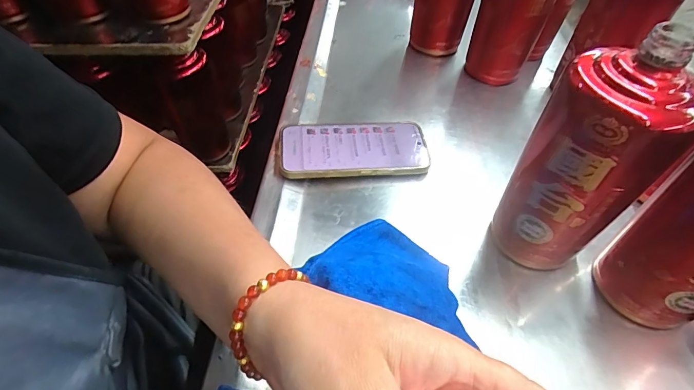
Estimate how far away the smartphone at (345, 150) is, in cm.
42.6
